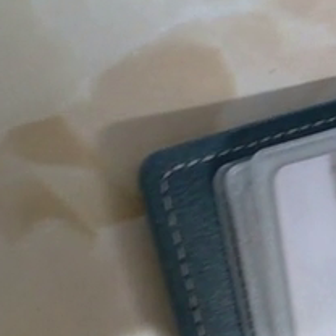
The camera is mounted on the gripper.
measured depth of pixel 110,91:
11 centimeters
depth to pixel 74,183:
11 centimeters
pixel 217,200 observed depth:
11 centimeters
